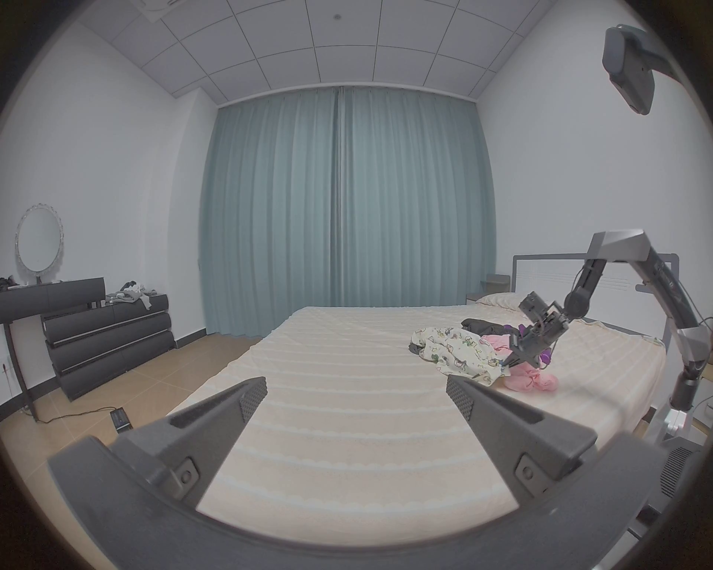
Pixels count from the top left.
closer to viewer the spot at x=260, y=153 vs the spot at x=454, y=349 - the spot at x=454, y=349
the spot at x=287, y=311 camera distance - 190 centimeters
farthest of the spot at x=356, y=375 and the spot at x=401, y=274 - the spot at x=401, y=274
